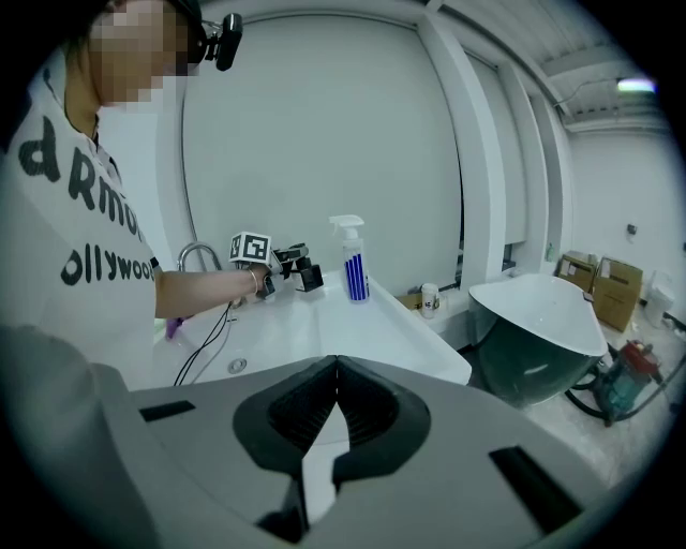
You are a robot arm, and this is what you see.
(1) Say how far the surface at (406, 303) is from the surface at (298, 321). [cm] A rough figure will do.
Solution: 69 centimetres
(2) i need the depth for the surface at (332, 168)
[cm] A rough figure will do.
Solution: 67 centimetres
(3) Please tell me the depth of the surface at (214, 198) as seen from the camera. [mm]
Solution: 597 millimetres
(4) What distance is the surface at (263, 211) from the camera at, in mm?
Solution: 666 millimetres
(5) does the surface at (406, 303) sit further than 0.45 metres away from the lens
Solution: yes
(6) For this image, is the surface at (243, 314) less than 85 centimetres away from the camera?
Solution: yes
